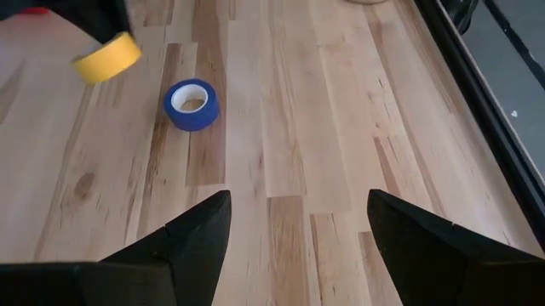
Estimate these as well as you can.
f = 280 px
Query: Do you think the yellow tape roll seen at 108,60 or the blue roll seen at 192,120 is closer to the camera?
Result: yellow tape roll
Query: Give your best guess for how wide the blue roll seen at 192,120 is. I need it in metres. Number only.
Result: 0.06
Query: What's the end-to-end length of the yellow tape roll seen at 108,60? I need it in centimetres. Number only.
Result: 6
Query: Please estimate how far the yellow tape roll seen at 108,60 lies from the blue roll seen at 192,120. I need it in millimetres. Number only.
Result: 100
